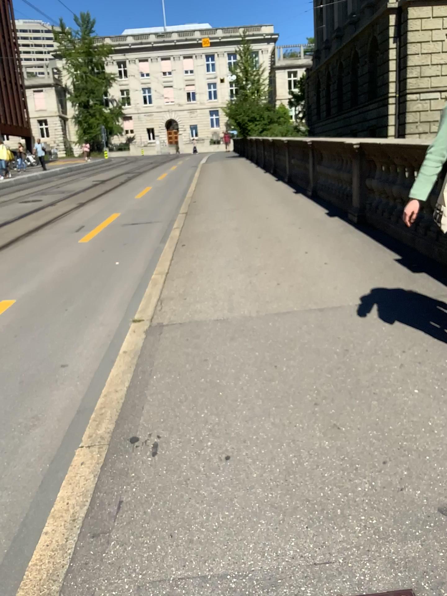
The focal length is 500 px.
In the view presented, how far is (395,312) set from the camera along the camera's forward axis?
361cm

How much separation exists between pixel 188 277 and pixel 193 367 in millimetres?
1821

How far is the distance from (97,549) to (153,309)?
246 centimetres

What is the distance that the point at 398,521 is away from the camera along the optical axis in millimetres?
1726

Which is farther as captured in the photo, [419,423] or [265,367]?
[265,367]

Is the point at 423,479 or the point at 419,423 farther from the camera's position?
the point at 419,423

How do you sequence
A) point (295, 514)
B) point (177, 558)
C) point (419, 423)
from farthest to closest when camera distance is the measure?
point (419, 423) > point (295, 514) > point (177, 558)

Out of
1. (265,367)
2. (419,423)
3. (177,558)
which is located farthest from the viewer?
(265,367)

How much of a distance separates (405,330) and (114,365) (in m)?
1.91

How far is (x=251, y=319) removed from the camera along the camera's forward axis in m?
3.75

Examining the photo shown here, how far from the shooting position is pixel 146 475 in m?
2.11

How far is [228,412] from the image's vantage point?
8.28 ft

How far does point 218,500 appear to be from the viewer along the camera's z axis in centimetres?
192

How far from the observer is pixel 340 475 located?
198cm

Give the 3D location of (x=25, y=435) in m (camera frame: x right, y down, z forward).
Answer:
(-1.05, 0.74, 2.64)

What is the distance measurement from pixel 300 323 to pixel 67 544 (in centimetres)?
222

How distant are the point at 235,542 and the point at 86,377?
1.79 m

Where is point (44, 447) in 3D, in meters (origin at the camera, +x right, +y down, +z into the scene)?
(-0.91, 0.76, 2.52)

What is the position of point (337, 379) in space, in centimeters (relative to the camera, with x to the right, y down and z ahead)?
(61, 45, 272)

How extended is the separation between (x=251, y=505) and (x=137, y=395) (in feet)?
3.59

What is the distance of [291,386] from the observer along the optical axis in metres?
2.70

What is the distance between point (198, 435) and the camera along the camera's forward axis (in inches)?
92.8
